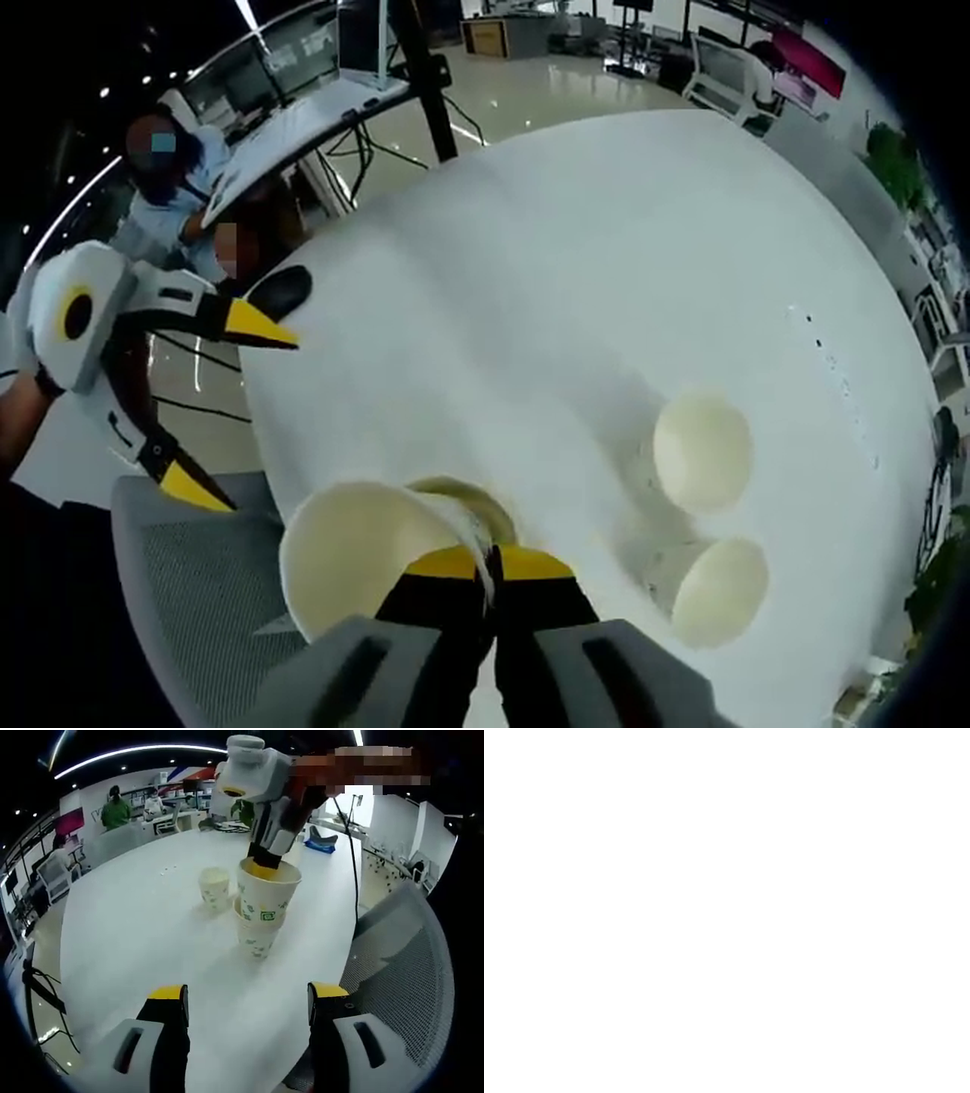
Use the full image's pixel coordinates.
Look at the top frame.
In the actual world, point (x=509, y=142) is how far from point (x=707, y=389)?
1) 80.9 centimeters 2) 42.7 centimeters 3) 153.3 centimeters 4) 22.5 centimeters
2) 42.7 centimeters
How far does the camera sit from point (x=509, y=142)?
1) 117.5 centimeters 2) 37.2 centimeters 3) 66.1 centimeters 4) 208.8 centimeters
2) 37.2 centimeters
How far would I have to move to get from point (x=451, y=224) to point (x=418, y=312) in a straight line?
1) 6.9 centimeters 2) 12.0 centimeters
2) 12.0 centimeters
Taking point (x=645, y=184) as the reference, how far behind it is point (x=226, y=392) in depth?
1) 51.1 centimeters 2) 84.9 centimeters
2) 84.9 centimeters
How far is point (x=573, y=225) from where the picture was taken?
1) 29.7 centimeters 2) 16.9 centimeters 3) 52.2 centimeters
1) 29.7 centimeters
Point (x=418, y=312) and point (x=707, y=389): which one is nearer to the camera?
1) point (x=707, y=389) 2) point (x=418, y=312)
1) point (x=707, y=389)
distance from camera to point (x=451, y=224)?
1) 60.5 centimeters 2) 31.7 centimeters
2) 31.7 centimeters
